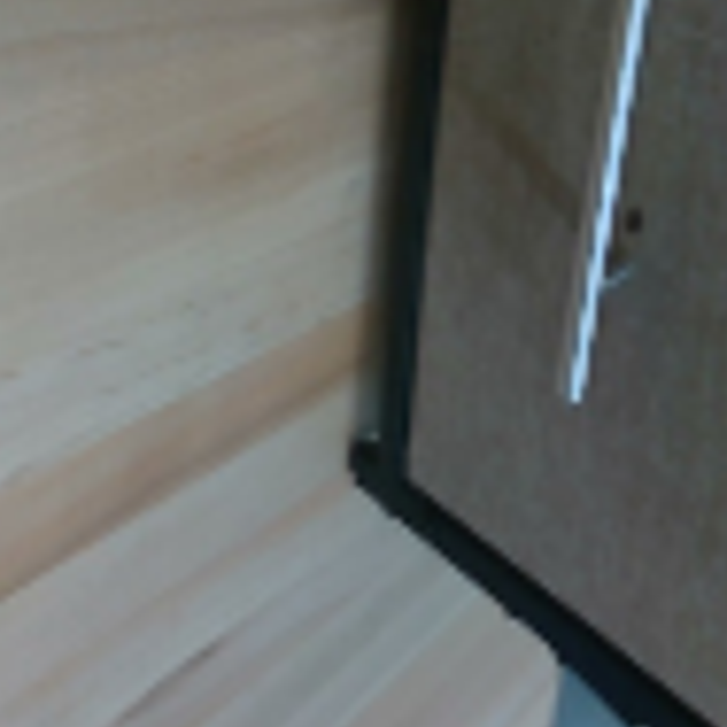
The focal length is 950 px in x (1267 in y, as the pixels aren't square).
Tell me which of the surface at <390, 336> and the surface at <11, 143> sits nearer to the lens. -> surface at <11, 143>
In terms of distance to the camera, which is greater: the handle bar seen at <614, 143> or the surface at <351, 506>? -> surface at <351, 506>
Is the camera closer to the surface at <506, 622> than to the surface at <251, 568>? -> no
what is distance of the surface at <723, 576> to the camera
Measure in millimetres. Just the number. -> 383
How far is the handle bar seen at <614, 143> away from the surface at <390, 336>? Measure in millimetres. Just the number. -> 162
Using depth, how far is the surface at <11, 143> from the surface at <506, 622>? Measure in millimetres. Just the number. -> 521
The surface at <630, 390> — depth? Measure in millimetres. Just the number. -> 397
